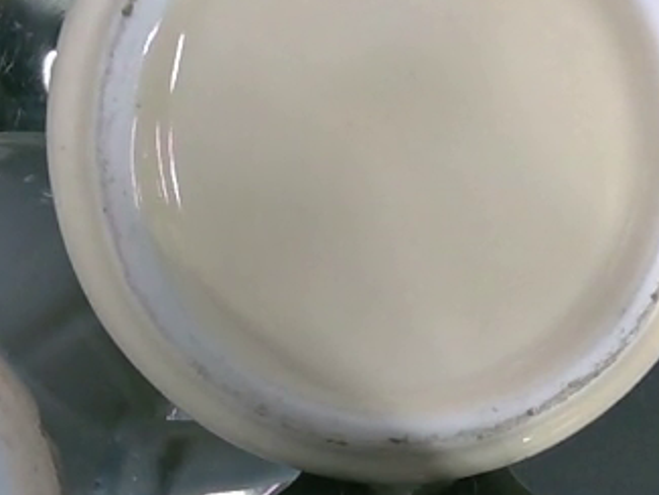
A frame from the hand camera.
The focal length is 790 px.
Give the 3D distance separating the point at (183, 9) and the point at (647, 205). No need to be exact. Spell it out.
=> six centimetres
Which is nearer to the camera, would you say: the point at (459, 439) or the point at (9, 136)?
=> the point at (459, 439)
Depth to the point at (260, 61), please. No need to be exact. Spell it out.
=> ten centimetres
Report the point-to-point distance between the point at (9, 136) and the point at (288, 124). No need to be exact. Spell it out.
=> ten centimetres
Tell me the distance from the viewpoint to the point at (647, 205). No need to be exact. Spell it out.
=> nine centimetres
Is the point at (475, 406) less than 5.4 centimetres out from the lens? Yes or no?
=> no
Compute the depth of the point at (183, 9) in camera coordinates. No need to be exact. Spell it out.
=> nine centimetres
How much is the distance from the point at (260, 61) to the point at (475, 406)? No need to be exact. Spell it out.
=> five centimetres
